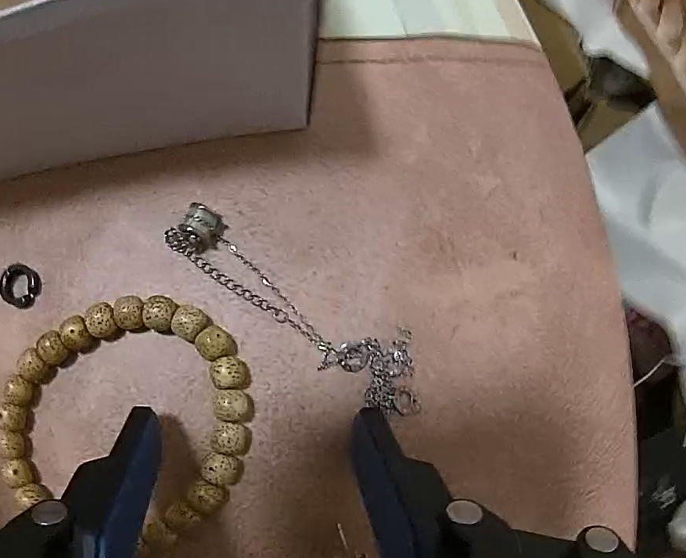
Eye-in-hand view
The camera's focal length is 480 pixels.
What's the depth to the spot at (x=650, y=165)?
It's 19.9 inches away.
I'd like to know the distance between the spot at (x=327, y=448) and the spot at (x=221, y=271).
They're about 2.3 inches apart.
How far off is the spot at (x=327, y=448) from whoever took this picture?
Approximately 5.0 inches.
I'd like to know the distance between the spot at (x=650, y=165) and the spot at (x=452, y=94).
Close to 19.6 inches.
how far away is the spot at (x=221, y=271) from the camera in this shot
The camera is 5.3 inches from the spot at (x=221, y=271).
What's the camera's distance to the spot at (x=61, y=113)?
It's roughly 4.4 inches from the lens.
